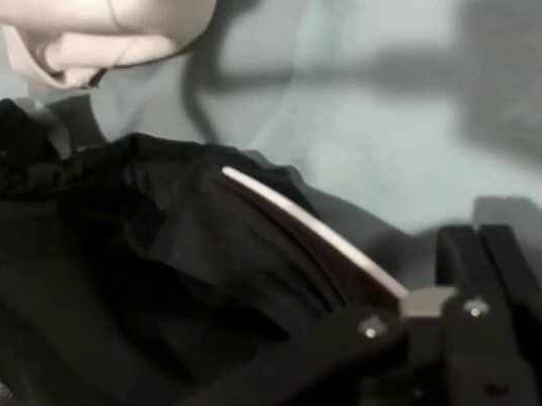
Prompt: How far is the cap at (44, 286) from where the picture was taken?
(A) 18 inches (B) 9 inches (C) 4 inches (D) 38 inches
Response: (B) 9 inches

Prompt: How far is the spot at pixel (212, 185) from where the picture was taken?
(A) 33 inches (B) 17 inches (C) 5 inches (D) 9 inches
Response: (D) 9 inches

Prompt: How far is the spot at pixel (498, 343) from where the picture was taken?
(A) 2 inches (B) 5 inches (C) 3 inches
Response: (B) 5 inches

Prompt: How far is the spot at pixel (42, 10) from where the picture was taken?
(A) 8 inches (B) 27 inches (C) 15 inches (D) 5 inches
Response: (A) 8 inches

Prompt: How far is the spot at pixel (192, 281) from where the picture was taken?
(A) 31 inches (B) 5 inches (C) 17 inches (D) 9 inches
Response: (D) 9 inches

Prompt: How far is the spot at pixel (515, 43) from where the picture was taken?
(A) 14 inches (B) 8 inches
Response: (B) 8 inches

